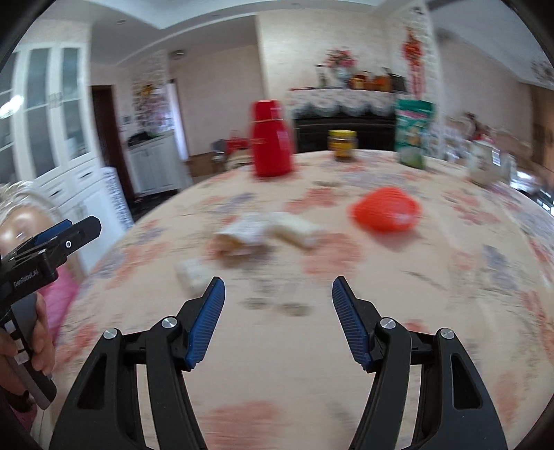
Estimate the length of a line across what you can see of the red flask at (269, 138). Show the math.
Real size ≈ 11.6 cm
Endpoints: (250, 141), (289, 135)
Size in the image = √((289 - 250)² + (141 - 135)²) = 39 px
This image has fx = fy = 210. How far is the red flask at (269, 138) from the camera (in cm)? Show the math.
Depth = focal length × real size / size in the image = 210 × 11.6 / 39 = 62.5 cm
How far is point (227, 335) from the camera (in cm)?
19.5
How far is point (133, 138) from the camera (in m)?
2.60
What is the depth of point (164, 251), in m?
0.34
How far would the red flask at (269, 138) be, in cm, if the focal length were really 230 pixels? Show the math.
Depth = focal length × real size / size in the image = 230 × 11.6 / 39 = 68.4 cm
